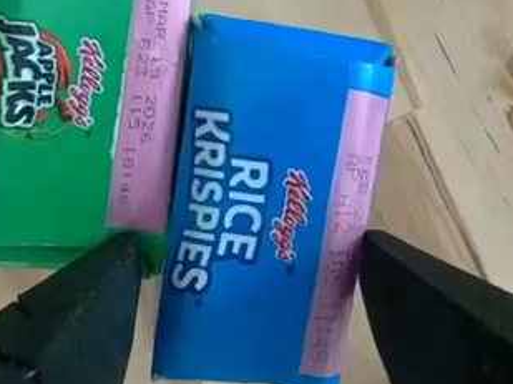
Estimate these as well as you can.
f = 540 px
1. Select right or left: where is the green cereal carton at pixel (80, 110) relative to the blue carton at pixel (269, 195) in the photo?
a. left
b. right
a. left
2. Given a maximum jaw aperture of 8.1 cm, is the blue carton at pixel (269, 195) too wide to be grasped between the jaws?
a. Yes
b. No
b. No
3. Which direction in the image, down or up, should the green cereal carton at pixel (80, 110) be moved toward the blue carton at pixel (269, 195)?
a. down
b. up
a. down
